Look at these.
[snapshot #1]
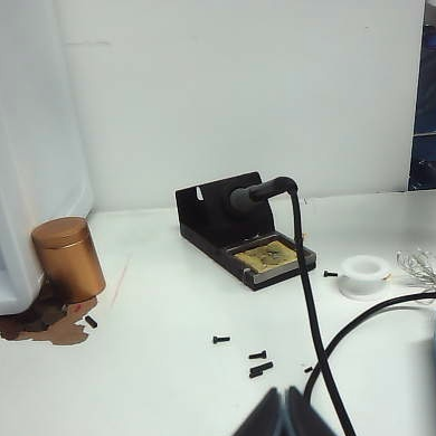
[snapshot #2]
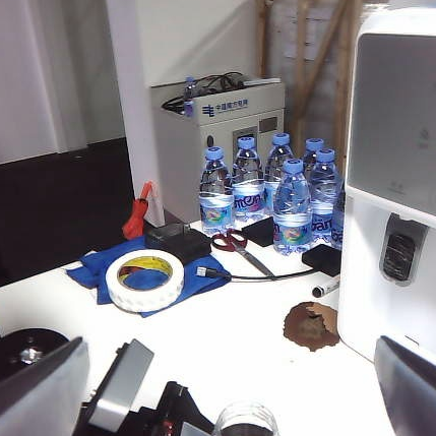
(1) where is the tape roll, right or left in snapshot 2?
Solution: Left.
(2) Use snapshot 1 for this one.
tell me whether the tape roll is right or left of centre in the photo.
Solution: Right.
